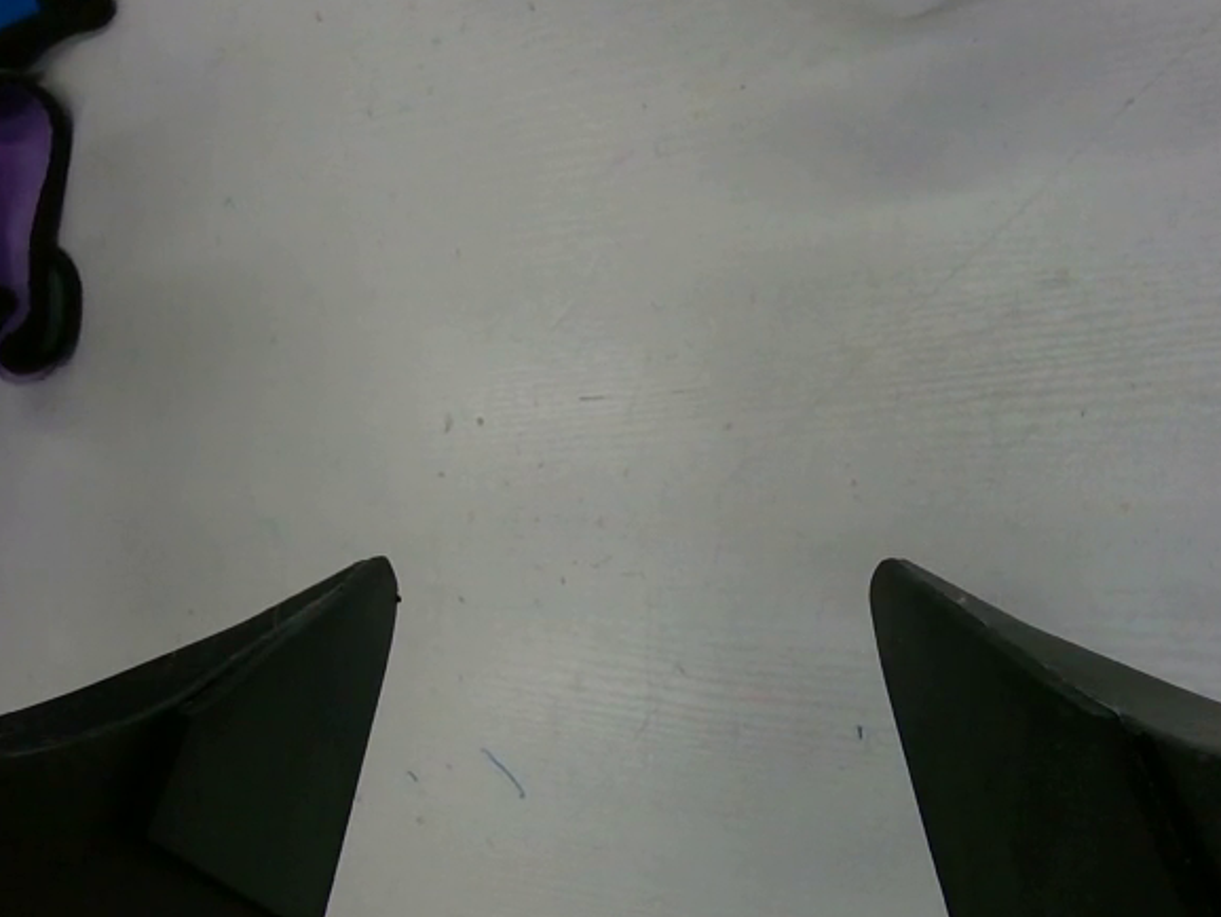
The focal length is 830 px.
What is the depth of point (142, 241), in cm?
39.6
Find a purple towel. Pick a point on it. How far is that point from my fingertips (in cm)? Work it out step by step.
Where the fingertips would meet: at (632, 580), depth ≈ 14.9 cm
Purple towel: at (5, 127), depth ≈ 42.9 cm
Forward = object depth − fingertip depth = 42.9 − 14.9 = 28.0 cm
Right of the fingertips ≈ -33.1 cm
Down from the fingertips ≈ -20.2 cm
Distance = √(forward² + right² + down²) = √(28.0² + (-33.1)² + (-20.2)²) = 47.8 cm
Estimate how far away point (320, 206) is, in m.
0.35
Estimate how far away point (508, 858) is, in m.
0.31
